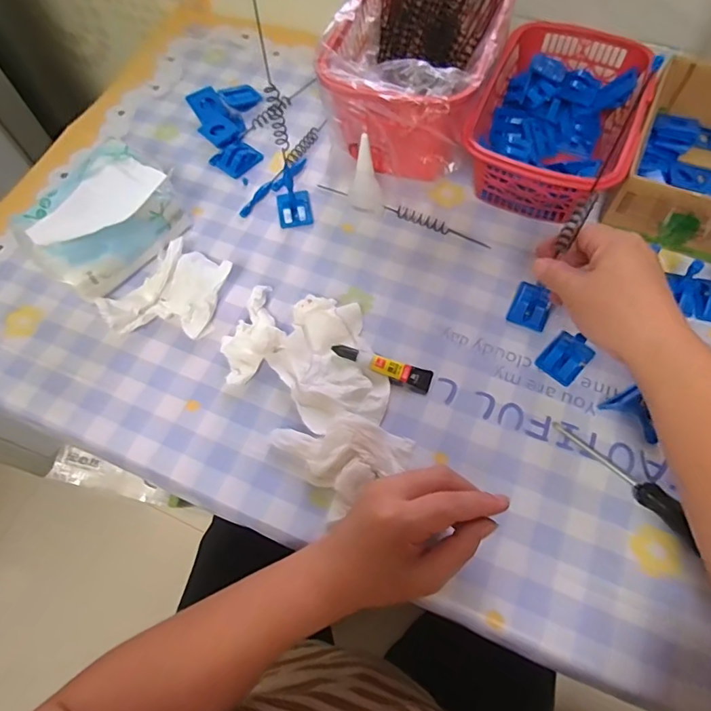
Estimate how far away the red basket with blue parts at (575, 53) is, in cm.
49.9
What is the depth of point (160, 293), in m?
0.436
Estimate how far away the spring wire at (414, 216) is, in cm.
50.0
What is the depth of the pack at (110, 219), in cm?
46.2
